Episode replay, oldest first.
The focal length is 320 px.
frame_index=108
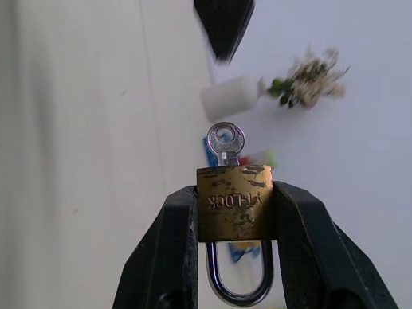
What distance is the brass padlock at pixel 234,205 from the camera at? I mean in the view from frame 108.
The brass padlock at pixel 234,205 sits about 94 millimetres away.
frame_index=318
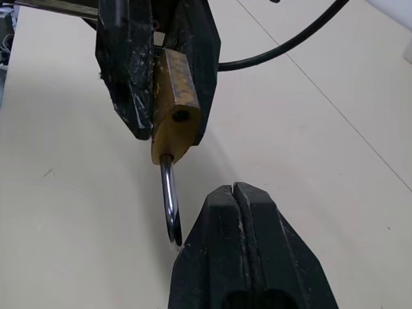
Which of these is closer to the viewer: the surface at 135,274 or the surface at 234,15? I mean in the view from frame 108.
The closer one is the surface at 135,274.
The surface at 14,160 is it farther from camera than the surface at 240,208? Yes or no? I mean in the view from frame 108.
Yes
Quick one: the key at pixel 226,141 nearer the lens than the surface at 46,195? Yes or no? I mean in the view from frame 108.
Yes
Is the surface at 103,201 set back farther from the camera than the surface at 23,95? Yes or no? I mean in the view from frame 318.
No
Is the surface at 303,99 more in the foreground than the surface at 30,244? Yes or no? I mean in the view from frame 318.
No
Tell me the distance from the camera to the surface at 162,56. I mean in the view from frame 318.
The depth is 94 millimetres.
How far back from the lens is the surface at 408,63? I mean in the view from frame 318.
Approximately 545 millimetres.
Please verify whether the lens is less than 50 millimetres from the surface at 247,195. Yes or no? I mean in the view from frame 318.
No
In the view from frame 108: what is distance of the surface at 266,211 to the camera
I'd say 93 millimetres.
